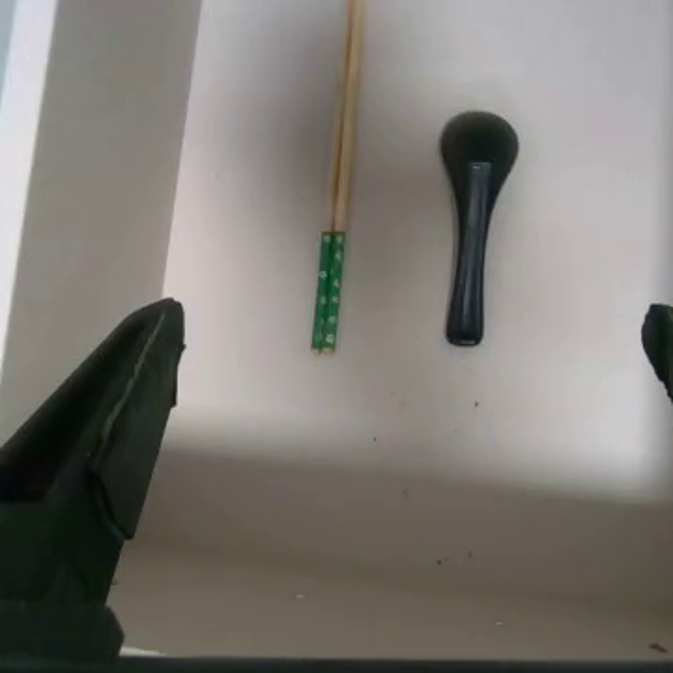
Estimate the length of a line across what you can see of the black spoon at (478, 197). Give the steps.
Actual size ~ 14.0 cm
Edge pixels: (478, 113), (478, 343)
Size in the image = 343 - 113 = 230 px
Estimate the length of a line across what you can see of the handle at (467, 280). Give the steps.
Actual size ~ 10.8 cm
Edge pixels: (464, 345), (474, 164)
Size in the image = sqrt((474 - 464)**2 + (345 - 164)**2) = 181 px
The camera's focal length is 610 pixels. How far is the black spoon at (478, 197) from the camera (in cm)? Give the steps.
Depth = focal length * actual size / size in the image = 610 * 14.0 / 230 = 37.1 cm
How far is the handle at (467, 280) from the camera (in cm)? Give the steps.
Depth = focal length * actual size / size in the image = 610 * 10.8 / 181 = 36.4 cm
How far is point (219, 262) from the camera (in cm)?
38.3
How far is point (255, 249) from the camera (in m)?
0.385
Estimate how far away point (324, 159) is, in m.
0.391
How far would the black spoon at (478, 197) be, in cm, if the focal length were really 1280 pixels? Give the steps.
Depth = focal length * actual size / size in the image = 1280 * 14.0 / 230 = 77.9 cm
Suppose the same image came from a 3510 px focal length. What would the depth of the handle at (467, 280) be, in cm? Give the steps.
Depth = focal length * actual size / size in the image = 3510 * 10.8 / 181 = 209.4 cm
